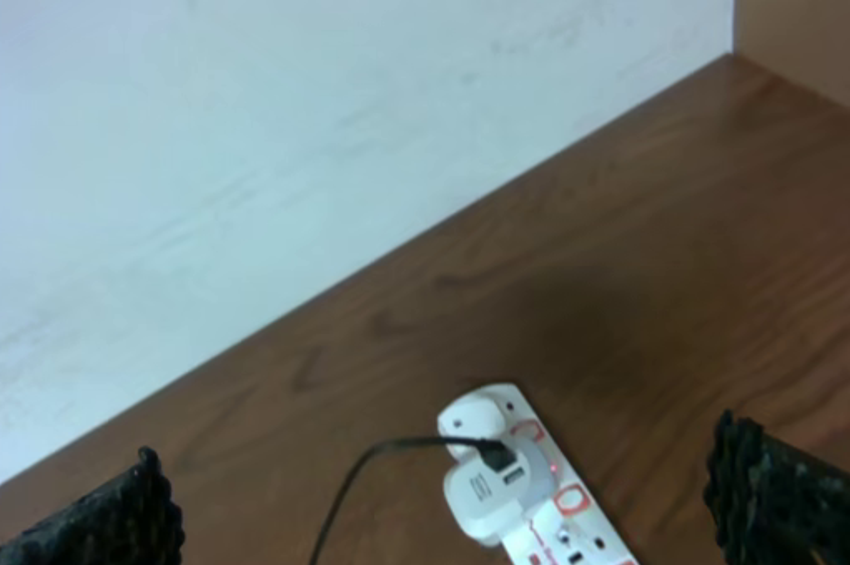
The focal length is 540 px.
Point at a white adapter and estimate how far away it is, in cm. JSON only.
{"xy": [496, 492], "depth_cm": 33.3}
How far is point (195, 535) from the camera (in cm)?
45.6
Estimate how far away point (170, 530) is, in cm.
9.1
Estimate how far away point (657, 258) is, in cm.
46.1
